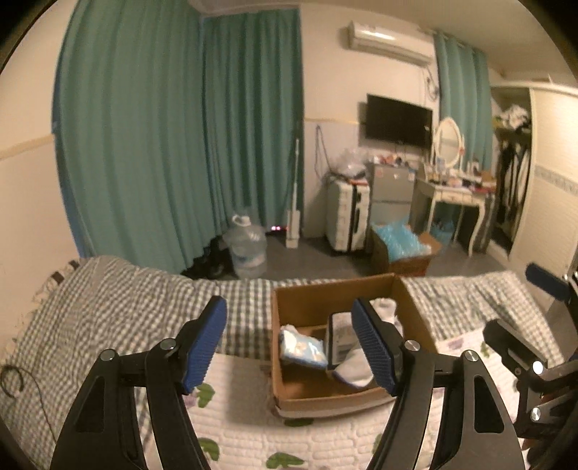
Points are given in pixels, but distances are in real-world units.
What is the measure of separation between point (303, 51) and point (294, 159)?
1095 millimetres

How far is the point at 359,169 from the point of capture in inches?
64.21

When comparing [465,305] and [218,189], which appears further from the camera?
[218,189]

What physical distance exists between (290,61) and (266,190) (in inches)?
51.49

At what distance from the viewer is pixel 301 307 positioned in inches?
14.67

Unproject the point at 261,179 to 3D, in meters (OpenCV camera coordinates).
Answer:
(-0.240, -0.607, 2.070)

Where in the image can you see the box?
(318, 396)

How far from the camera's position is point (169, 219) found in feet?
4.454

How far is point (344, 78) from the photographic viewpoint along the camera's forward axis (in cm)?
157.4

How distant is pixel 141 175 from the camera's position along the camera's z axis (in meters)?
1.003

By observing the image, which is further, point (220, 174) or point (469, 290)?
point (220, 174)

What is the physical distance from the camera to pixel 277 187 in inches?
83.57

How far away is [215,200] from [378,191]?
4.928 feet

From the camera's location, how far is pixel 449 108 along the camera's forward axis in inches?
58.95

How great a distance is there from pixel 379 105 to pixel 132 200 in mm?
2029

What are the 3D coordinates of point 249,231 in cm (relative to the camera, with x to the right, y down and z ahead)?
(-26.1, -8.0, 156.3)

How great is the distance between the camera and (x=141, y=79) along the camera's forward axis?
30.90 inches

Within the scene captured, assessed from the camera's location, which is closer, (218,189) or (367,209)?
(367,209)
